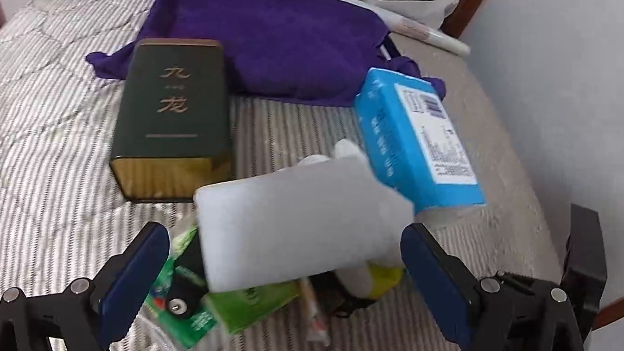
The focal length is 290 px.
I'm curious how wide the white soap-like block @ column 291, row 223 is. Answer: about 4.9 cm
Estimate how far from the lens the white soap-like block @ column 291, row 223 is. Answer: about 11.9 cm
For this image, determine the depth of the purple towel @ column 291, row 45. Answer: about 35.5 cm
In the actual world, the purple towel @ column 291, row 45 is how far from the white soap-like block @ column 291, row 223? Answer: about 28.6 cm
